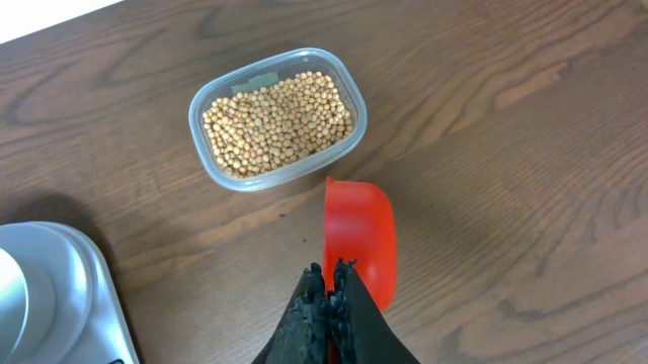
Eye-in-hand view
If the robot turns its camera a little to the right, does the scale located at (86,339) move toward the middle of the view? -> no
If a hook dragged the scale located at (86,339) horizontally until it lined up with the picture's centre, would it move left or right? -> right
